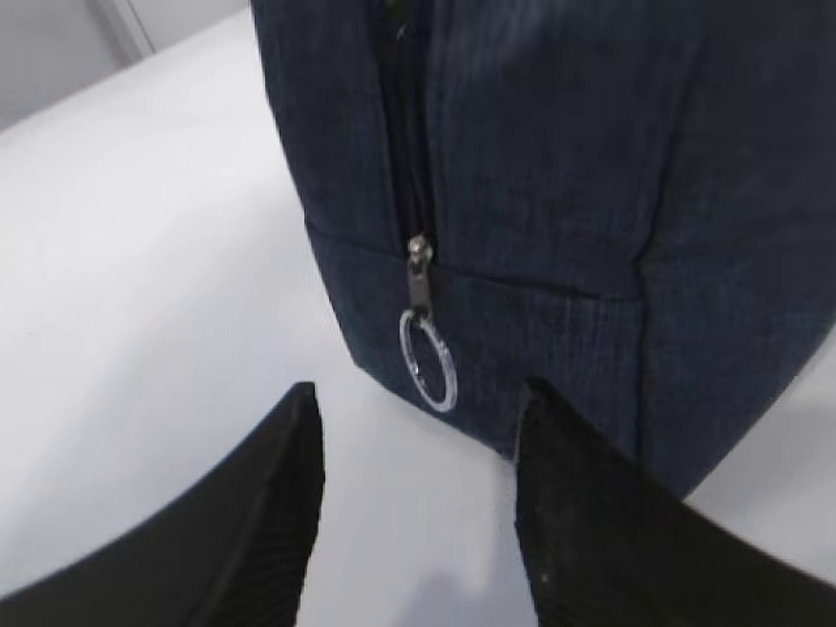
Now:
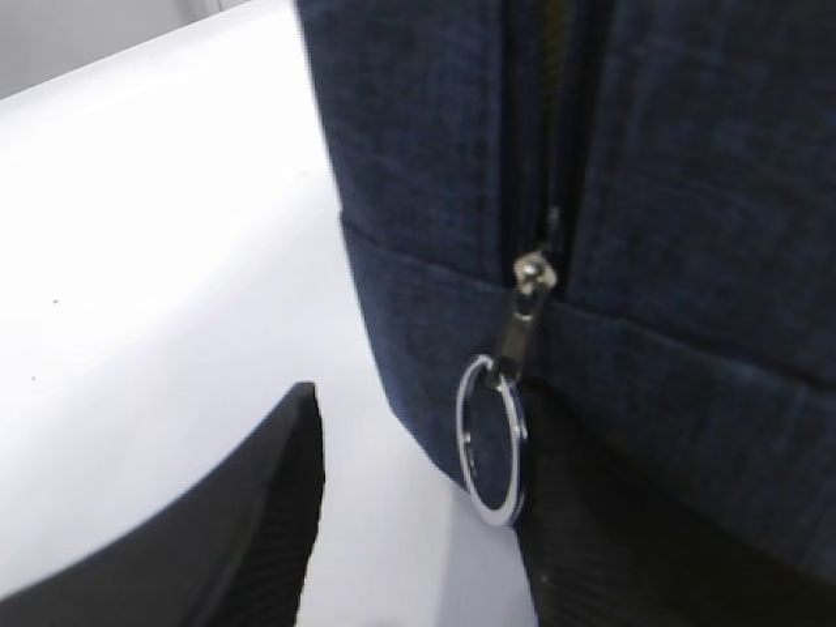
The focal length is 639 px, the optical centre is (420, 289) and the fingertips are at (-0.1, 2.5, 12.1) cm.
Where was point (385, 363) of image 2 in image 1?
[344, 319]
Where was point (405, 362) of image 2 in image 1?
[356, 316]
